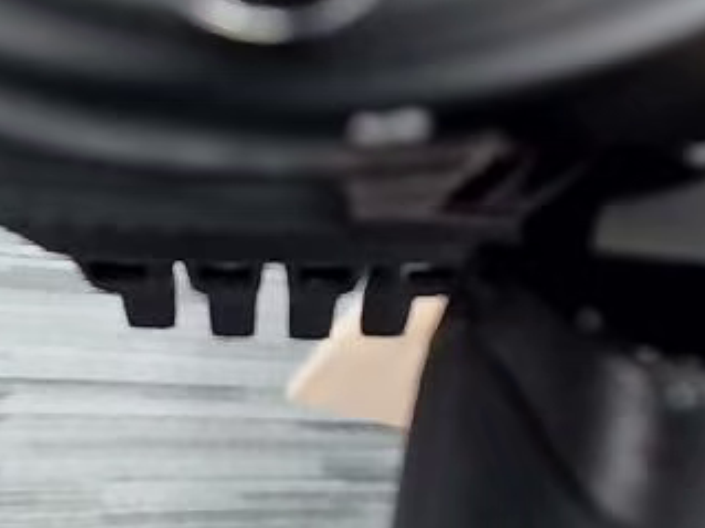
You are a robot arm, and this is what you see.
whether pixel [281, 447] is farther from the viewer than pixel [427, 184]
Return a boolean. -> True
Estimate how far from the lens pixel [235, 493] is. Measure in mm. Answer in a sentence. -> The camera is 610mm from pixel [235, 493].
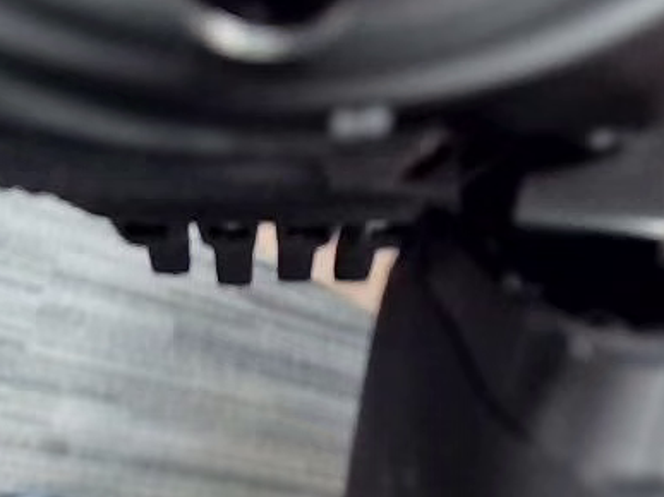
whether pixel [242, 134] is farther from the viewer than pixel [64, 398]
Return a boolean. -> False
Estimate how far from the lens pixel [332, 482] is. Measure in mm. Answer in a sentence. -> The camera is 613mm from pixel [332, 482].
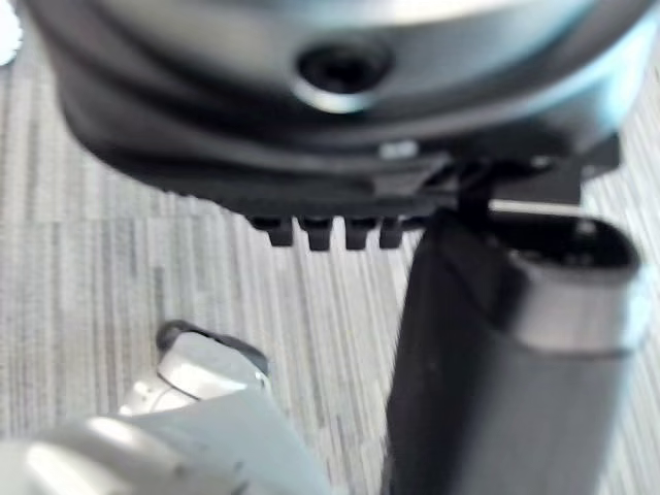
whether pixel [441, 50] is farther from the viewer than pixel [199, 450]
Return a boolean. -> False
Estimate how far from the lens pixel [383, 337] is. Measure in mm. Answer in a sentence. -> The camera is 642mm from pixel [383, 337].
